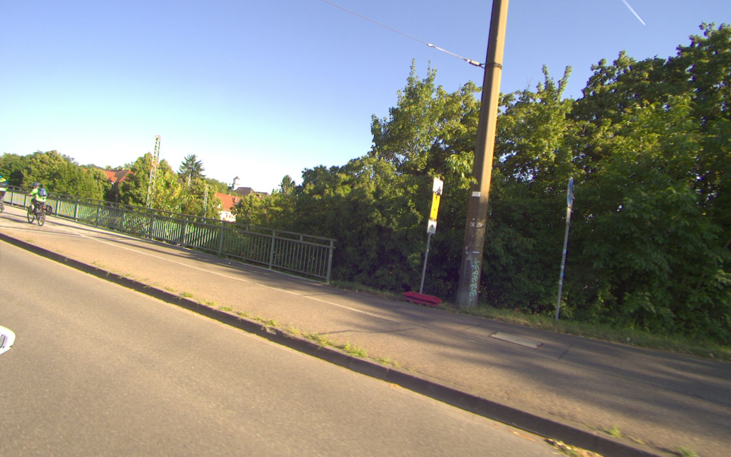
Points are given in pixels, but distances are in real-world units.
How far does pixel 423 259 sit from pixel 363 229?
1.91 metres

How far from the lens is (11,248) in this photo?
10085 millimetres

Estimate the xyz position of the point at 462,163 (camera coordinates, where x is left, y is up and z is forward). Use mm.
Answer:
(-2357, 1794, 9348)

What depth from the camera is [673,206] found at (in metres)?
7.76

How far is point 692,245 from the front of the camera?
8403 millimetres

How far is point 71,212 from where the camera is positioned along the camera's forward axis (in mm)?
19444

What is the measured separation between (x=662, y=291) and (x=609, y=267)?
1.38m

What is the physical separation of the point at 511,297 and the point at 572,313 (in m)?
1.41

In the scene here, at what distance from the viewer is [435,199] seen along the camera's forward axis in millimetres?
9075

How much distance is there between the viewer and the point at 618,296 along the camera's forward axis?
10.8 m

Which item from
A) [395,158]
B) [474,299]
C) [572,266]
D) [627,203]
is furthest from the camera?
[395,158]

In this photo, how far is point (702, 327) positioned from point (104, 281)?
1359 centimetres

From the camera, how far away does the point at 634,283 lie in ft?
34.7

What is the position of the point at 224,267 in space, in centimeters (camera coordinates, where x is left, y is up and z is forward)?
(413, -80, 1086)

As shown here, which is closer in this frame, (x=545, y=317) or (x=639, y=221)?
(x=639, y=221)

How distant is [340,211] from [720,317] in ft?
33.9

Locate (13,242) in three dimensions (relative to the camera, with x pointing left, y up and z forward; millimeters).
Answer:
(10082, -103, 10697)

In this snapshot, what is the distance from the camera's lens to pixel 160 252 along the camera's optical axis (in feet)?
40.1

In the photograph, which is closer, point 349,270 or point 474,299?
point 474,299

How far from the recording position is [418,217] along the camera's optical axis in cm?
944

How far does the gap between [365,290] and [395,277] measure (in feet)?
3.04

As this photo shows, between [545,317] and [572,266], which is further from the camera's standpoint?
[572,266]

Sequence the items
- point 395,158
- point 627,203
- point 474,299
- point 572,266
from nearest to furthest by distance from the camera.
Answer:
point 627,203
point 474,299
point 572,266
point 395,158
